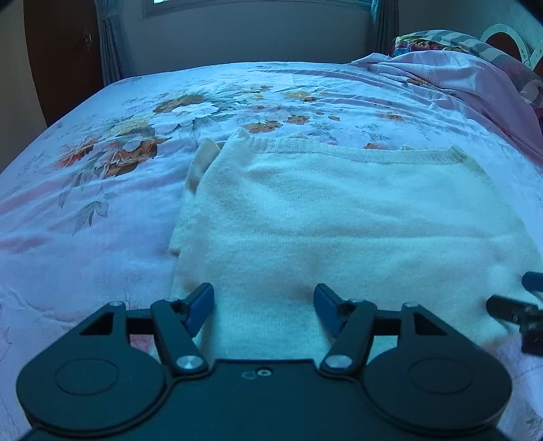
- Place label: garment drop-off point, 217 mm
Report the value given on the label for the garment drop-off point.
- 217 mm
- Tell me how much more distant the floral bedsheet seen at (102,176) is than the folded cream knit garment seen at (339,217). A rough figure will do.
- 89mm
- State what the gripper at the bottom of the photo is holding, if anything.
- nothing between its fingers
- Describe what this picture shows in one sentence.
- A pale knit garment lies on a bed with a floral sheet, with black gripper parts in the foreground and more fabric bunched at the far right.
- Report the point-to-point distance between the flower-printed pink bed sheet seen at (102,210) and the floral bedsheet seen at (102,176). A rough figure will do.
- 86mm
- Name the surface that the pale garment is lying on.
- a bed with a floral sheet
